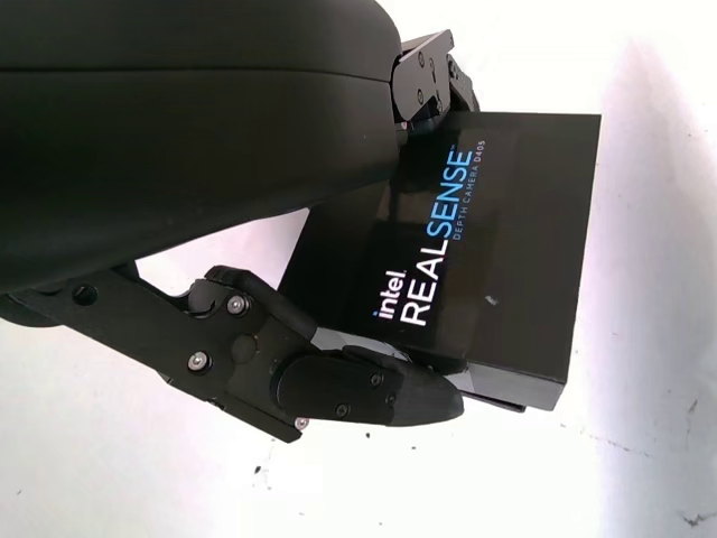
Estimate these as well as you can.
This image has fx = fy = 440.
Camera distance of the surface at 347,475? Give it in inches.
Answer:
It's about 8.6 inches away.
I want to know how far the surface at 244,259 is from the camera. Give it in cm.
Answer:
Close to 24.7 centimeters.
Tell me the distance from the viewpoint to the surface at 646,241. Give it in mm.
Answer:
Roughly 244 millimeters.
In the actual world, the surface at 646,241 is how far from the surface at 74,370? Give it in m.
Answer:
approx 0.329 meters
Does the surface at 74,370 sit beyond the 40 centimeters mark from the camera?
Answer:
no
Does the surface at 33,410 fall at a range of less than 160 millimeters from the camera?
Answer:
no
